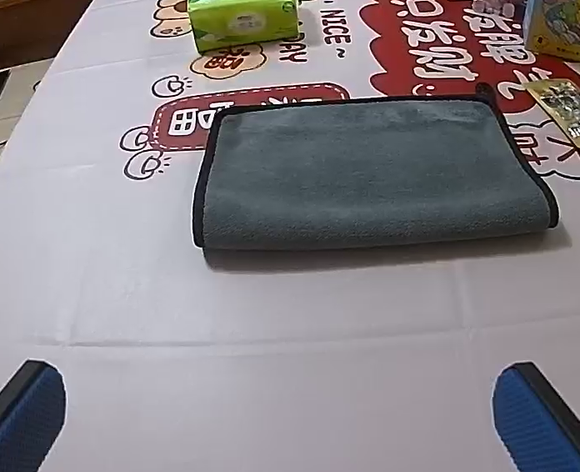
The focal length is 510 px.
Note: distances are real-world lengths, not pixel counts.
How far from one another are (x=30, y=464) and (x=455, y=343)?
1.042 ft

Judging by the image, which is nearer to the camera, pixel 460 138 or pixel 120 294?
pixel 120 294

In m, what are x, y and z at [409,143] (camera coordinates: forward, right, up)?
(0.470, 0.113, 0.086)

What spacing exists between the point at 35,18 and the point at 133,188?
2.013 m

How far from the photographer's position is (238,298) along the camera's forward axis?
0.393 m

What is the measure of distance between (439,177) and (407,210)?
56mm

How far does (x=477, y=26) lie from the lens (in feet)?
2.051

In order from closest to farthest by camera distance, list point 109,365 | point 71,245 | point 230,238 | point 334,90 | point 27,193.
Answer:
point 109,365
point 230,238
point 71,245
point 27,193
point 334,90

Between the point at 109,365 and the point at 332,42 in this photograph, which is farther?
the point at 332,42

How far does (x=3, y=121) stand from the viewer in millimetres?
1881

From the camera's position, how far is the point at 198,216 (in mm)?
402

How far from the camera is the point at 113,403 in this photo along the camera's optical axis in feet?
1.132

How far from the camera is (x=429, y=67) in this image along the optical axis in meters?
0.566

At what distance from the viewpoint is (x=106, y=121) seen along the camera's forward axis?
1.816 feet

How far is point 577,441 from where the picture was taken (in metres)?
0.079

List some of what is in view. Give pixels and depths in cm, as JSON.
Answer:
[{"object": "grey towel", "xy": [373, 178], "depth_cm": 44.1}, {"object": "foil blister pack", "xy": [577, 116], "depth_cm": 49.1}, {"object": "pink tablecloth", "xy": [277, 408], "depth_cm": 33.6}, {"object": "green tissue pack", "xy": [242, 5], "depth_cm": 57.9}]

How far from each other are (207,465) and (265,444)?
0.137 feet

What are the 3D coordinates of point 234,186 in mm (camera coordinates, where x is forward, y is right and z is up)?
(436, -47, 42)
